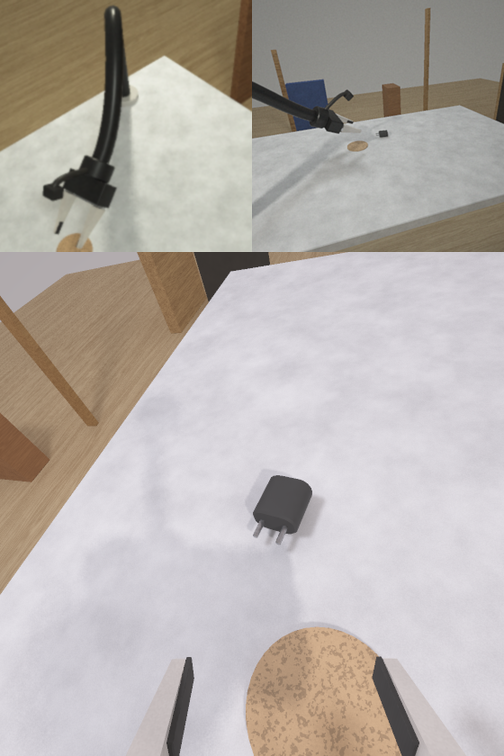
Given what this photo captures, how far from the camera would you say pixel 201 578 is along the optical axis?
24.0cm

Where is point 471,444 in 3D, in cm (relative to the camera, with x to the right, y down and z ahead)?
(18.3, -5.0, 25.7)

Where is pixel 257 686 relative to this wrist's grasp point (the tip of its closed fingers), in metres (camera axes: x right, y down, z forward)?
(-0.009, 0.048, 0.068)

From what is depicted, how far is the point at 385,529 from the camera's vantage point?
23.0 centimetres

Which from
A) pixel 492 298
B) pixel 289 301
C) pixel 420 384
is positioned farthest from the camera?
pixel 289 301

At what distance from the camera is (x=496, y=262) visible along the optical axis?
0.419 meters

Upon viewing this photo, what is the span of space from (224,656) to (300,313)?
1.534 feet

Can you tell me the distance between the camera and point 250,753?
0.170m

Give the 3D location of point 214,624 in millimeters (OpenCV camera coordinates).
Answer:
(-26, 84, 216)

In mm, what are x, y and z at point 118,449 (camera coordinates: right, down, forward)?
(-156, -64, 360)

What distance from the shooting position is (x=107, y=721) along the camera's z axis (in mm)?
195

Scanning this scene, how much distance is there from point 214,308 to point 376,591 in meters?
0.538

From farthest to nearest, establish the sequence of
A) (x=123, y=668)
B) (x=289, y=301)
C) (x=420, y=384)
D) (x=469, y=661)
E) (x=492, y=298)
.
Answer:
(x=289, y=301) → (x=492, y=298) → (x=420, y=384) → (x=123, y=668) → (x=469, y=661)

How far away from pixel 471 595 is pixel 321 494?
0.122 metres

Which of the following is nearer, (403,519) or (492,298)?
(403,519)

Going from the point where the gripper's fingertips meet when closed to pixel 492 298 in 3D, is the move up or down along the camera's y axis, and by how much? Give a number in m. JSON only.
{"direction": "up", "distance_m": 0.308}

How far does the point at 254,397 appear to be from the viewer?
1.184 ft

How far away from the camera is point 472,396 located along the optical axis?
0.288 meters

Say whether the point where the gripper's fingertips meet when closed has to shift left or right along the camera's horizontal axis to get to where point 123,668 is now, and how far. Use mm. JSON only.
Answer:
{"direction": "left", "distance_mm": 100}

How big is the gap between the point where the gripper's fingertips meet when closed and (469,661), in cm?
12.6

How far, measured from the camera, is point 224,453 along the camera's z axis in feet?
1.036

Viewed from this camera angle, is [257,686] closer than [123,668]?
Yes

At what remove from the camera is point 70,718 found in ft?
0.660

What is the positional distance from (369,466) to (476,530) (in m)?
0.092

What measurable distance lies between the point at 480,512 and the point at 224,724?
0.222 meters

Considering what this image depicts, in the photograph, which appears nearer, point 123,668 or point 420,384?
point 123,668

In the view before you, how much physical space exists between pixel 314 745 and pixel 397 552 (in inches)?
5.05
